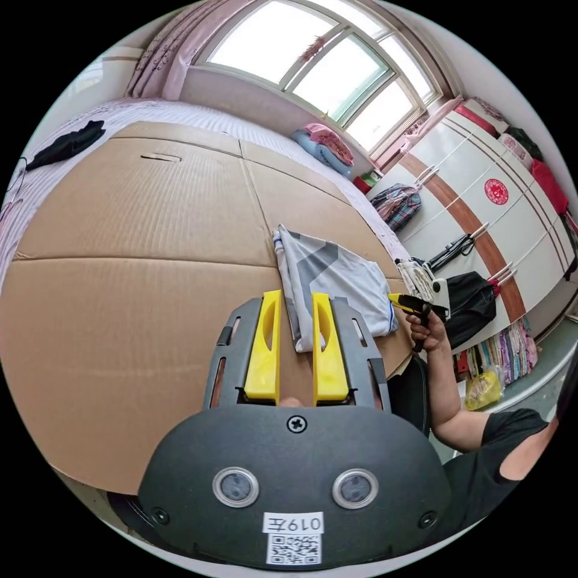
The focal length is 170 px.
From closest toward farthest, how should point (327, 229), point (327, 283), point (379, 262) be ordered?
point (327, 283), point (327, 229), point (379, 262)

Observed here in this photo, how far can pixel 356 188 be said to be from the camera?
7.330ft

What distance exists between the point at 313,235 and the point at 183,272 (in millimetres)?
473

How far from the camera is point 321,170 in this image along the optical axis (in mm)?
1637

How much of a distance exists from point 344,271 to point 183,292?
46.1cm

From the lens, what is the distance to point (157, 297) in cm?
24.0

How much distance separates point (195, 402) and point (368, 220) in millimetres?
1747

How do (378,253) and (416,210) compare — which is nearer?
(378,253)

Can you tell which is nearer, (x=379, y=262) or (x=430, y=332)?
(x=430, y=332)

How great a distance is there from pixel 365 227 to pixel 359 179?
315.5cm

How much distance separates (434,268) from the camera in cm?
219.8

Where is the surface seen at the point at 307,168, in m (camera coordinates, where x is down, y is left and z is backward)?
(-1.068, -0.125, -1.195)

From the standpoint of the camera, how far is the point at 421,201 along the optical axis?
7.448 ft

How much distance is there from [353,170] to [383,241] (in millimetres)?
2908

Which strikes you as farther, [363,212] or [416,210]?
[416,210]

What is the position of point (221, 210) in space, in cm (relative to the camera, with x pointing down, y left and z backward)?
(-24.2, 20.6, -42.7)

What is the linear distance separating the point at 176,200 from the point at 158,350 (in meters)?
0.388

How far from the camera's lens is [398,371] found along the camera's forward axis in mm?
508

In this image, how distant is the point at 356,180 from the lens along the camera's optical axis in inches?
128.78

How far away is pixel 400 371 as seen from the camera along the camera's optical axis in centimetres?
50.9

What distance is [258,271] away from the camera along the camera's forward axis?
1.298ft

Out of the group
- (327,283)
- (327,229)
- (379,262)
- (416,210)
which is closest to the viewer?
(327,283)

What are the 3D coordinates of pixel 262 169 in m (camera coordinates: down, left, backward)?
(-0.648, 0.155, -0.729)
